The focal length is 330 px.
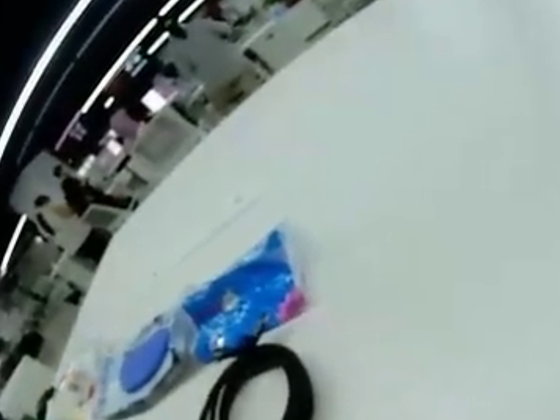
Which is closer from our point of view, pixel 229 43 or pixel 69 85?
pixel 229 43

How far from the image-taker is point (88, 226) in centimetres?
302.8

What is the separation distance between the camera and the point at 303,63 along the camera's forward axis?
78.8 centimetres

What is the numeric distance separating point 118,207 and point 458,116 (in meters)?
3.017

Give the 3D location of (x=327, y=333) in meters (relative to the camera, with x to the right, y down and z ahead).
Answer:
(0.034, 0.083, 0.217)

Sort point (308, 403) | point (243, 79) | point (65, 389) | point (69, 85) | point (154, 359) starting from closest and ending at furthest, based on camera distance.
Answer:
point (308, 403) → point (154, 359) → point (65, 389) → point (243, 79) → point (69, 85)

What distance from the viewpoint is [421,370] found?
15.4 cm

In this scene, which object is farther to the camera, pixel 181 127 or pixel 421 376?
pixel 181 127

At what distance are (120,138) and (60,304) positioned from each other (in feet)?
8.953

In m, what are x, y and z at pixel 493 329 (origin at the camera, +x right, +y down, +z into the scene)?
(0.115, 0.053, 0.141)

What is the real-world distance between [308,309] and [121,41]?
18.143 ft

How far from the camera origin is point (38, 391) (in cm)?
142.1

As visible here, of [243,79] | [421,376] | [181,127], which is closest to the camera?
[421,376]

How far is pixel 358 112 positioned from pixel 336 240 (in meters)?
0.207

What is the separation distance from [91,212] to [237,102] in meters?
1.665

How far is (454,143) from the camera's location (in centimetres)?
25.3

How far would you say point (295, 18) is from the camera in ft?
9.161

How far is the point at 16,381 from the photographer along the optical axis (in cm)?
135.8

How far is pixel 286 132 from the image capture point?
534 mm

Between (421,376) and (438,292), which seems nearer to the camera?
(421,376)

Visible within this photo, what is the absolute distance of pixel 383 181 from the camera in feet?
0.940

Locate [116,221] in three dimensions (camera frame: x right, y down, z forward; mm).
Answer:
(-1522, 64, 2867)

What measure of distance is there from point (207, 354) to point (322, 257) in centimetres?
13.7
